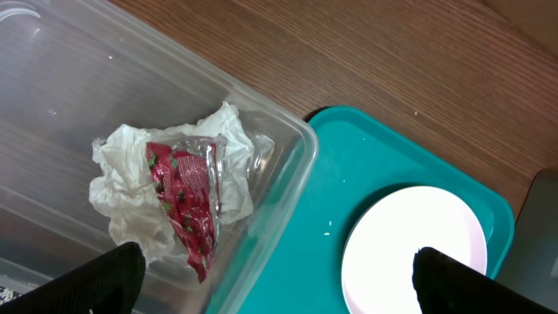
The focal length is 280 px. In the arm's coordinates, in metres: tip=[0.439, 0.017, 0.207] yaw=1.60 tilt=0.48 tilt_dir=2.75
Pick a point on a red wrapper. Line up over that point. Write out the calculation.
Red wrapper: pixel (185, 162)
Going straight down, the gripper lands at: (240, 189)
Error right in the picture ≈ -0.048 m
Error up in the picture ≈ 0.025 m
Picture right, in the arm's axes = (cos(yaw), sin(yaw)) = (cos(1.60), sin(1.60)) = (-0.029, 1.000)
Picture up, in the arm's axes = (-sin(yaw), cos(yaw)) = (-1.000, -0.029)
Move = error right × picture right + error up × picture up = -0.048 × (-0.029, 1.000) + 0.025 × (-1.000, -0.029) = (-0.024, -0.049) m
New position = tip + move = (0.439, 0.017) + (-0.024, -0.049) = (0.415, -0.032) m
Length of the move = √((-0.024)² + (-0.049)²) = 0.055 m
Lined up before the move (within 0.02 m)? 0.055 ≥ 0.02, so no
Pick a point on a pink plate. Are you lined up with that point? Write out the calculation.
Pink plate: pixel (421, 217)
Going straight down, the gripper lands at: (240, 189)
Error right in the picture ≈ 0.217 m
Error up in the picture ≈ -0.043 m
Picture right, in the arm's axes = (cos(yaw), sin(yaw)) = (cos(1.60), sin(1.60)) = (-0.029, 1.000)
Picture up, in the arm's axes = (-sin(yaw), cos(yaw)) = (-1.000, -0.029)
Move = error right × picture right + error up × picture up = 0.217 × (-0.029, 1.000) + (-0.043) × (-1.000, -0.029) = (0.037, 0.218) m
New position = tip + move = (0.439, 0.017) + (0.037, 0.218) = (0.476, 0.235) m
Length of the move = √(0.037² + 0.218²) = 0.221 m
Lined up (within 0.02 m)? 0.221 ≥ 0.02, so no
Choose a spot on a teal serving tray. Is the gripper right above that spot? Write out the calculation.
Teal serving tray: pixel (370, 162)
Going straight down, the gripper lands at: (240, 189)
Error right in the picture ≈ 0.152 m
Error up in the picture ≈ 0.023 m
Picture right, in the arm's axes = (cos(yaw), sin(yaw)) = (cos(1.60), sin(1.60)) = (-0.029, 1.000)
Picture up, in the arm's axes = (-sin(yaw), cos(yaw)) = (-1.000, -0.029)
Move = error right × picture right + error up × picture up = 0.152 × (-0.029, 1.000) + 0.023 × (-1.000, -0.029) = (-0.027, 0.151) m
New position = tip + move = (0.439, 0.017) + (-0.027, 0.151) = (0.412, 0.168) m
Length of the move = √((-0.027)² + 0.151²) = 0.153 m
Lined up (within 0.02 m)? 0.153 ≥ 0.02, so no
